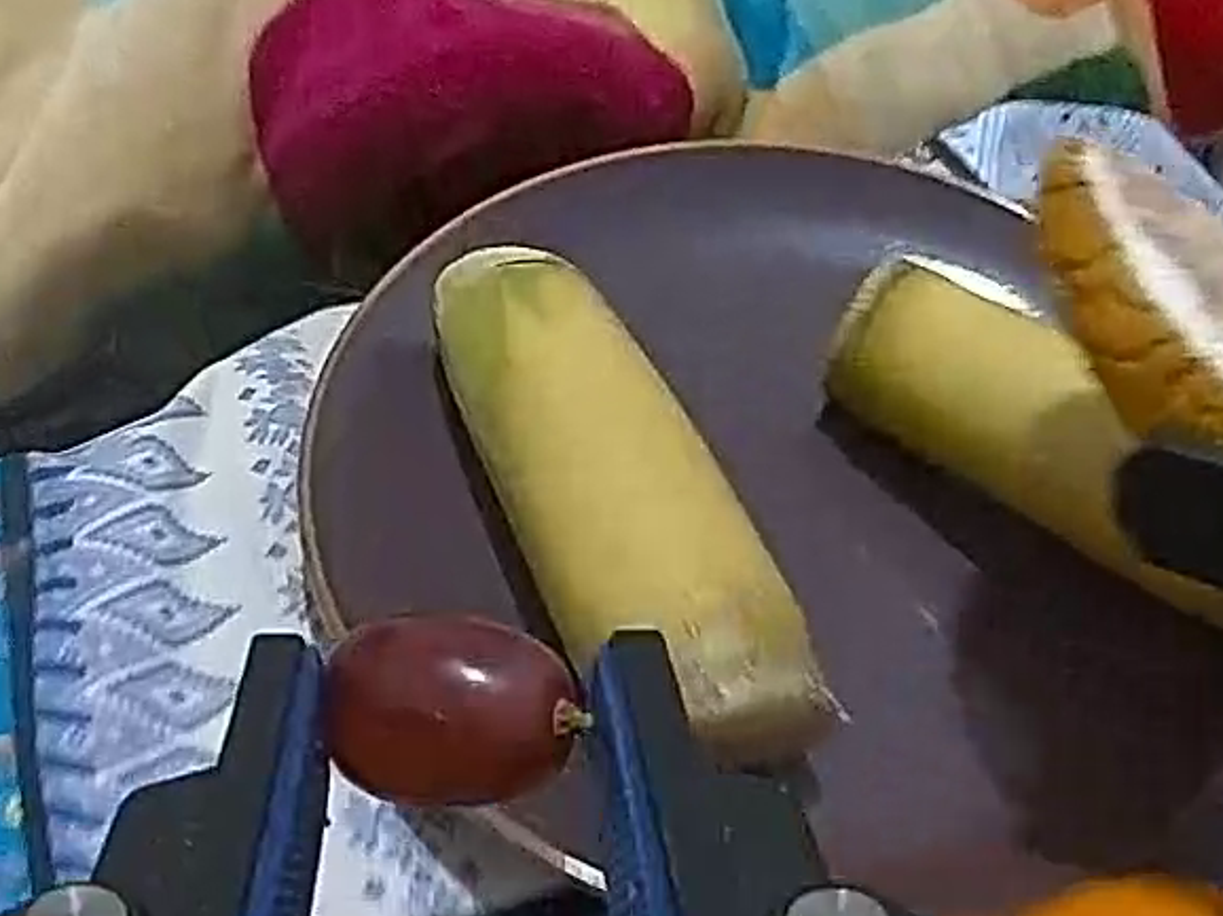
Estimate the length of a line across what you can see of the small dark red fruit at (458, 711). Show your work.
Real size ≈ 1.8 cm
Endpoints: (458, 616), (458, 807)
Size in the image = 807 - 616 = 191 px
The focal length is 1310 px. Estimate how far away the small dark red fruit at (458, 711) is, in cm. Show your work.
Distance from the camera = focal length * real size / size in the image = 1310 * 1.8 / 191 = 12.3 cm
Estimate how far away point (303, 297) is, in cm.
42.5
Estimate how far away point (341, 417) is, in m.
0.248
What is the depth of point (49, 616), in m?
0.232
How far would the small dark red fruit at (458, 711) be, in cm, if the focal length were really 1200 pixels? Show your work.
Distance from the camera = focal length * real size / size in the image = 1200 * 1.8 / 191 = 11.3 cm
